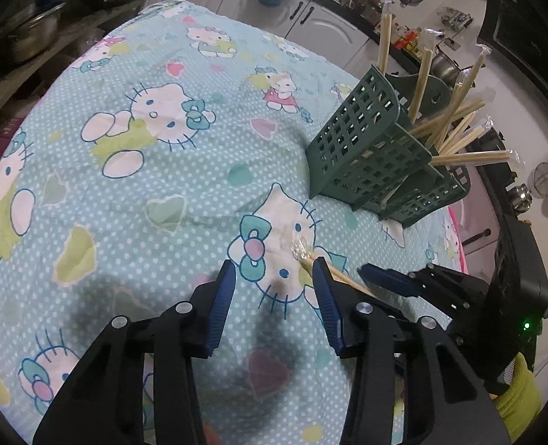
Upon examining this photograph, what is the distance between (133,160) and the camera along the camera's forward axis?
0.14 metres

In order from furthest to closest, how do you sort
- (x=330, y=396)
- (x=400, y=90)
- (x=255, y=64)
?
(x=255, y=64)
(x=400, y=90)
(x=330, y=396)

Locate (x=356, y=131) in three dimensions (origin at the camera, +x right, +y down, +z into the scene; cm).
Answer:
(6.8, -7.5, 16.4)

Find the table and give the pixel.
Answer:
[126, 185]

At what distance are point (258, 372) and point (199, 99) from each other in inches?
9.57

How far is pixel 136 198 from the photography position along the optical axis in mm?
129

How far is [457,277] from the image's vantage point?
0.495 ft

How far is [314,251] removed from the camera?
182 millimetres

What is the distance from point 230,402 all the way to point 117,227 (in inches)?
5.18

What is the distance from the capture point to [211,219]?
15.0 centimetres

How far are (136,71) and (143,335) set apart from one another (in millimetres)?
254

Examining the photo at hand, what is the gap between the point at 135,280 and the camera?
110mm

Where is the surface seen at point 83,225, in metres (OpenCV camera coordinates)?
(-0.121, 0.003, 0.103)

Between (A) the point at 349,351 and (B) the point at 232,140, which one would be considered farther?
(B) the point at 232,140

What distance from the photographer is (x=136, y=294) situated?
10.7 centimetres

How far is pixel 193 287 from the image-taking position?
126 millimetres

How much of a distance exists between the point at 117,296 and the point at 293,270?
0.12 meters

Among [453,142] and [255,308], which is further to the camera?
[453,142]

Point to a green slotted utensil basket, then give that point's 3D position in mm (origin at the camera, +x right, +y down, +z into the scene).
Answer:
(375,157), at (83, -52, 162)
